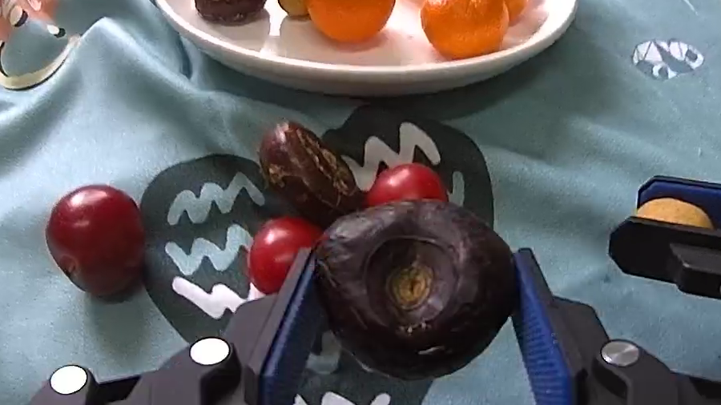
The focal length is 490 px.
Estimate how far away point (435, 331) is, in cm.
9.9
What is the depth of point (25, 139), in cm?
19.0
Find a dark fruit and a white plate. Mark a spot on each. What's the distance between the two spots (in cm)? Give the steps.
Dark fruit: pixel (415, 281), depth ≈ 10.7 cm
White plate: pixel (406, 53), depth ≈ 25.4 cm
Offset across the image ≈ 7.5 cm
Depth offset = 25.4 - 10.7 = 14.7 cm
Straight-line distance = √(offset across the image² + depth offset²) = √(7.5² + 14.7²) = 16.5 cm
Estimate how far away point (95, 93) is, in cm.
21.8
